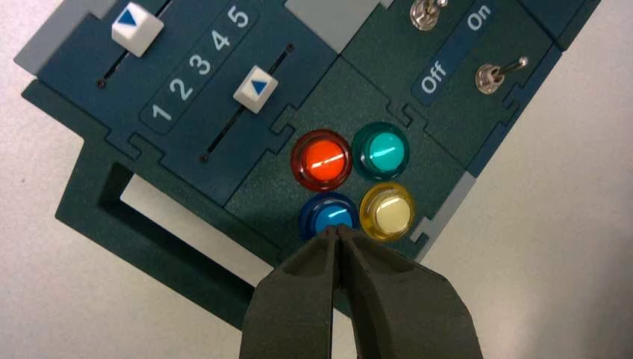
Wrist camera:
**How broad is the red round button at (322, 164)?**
3.2 centimetres

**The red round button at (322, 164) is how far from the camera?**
17.0 centimetres

